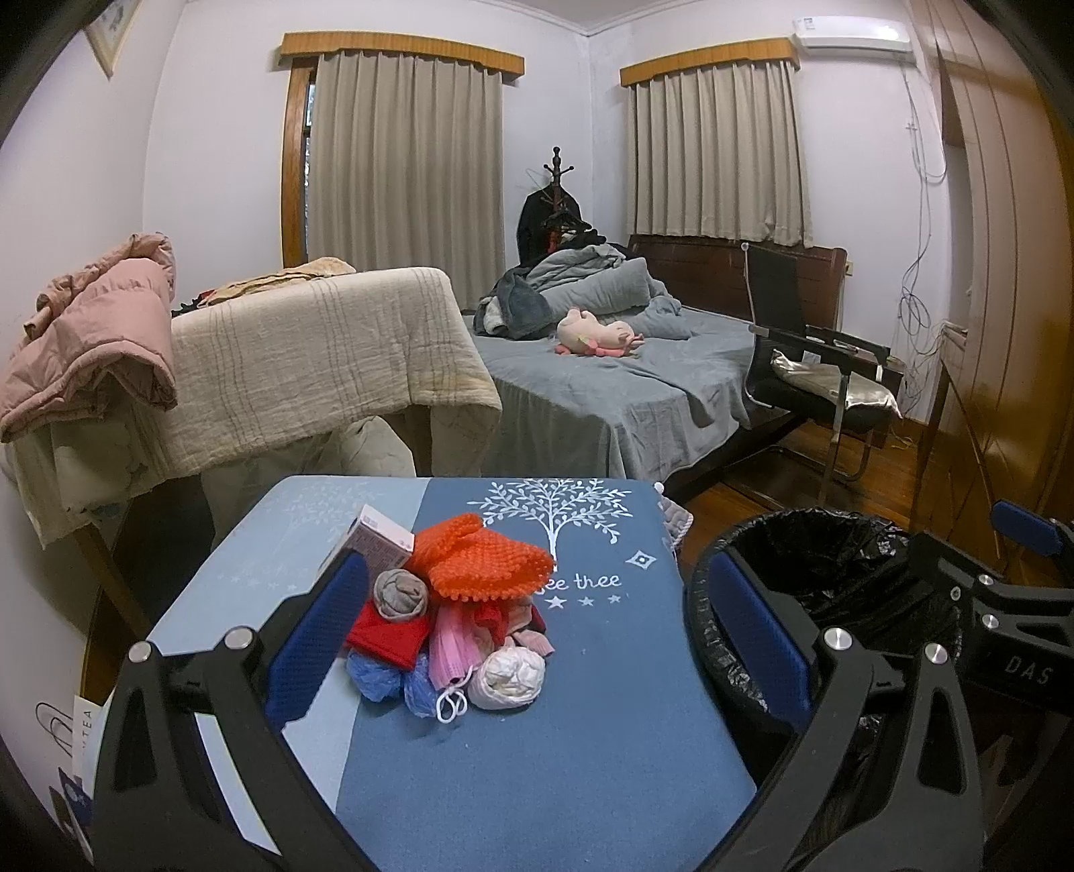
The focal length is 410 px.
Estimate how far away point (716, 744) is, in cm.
22.6
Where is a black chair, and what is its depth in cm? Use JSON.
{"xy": [775, 293], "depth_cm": 131.1}
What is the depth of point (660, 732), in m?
0.244
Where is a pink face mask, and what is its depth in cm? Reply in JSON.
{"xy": [450, 655], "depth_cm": 27.0}
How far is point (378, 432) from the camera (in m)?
1.985
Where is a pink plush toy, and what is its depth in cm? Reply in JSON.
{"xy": [595, 333], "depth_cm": 139.1}
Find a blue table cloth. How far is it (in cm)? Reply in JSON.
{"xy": [538, 772], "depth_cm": 22.0}
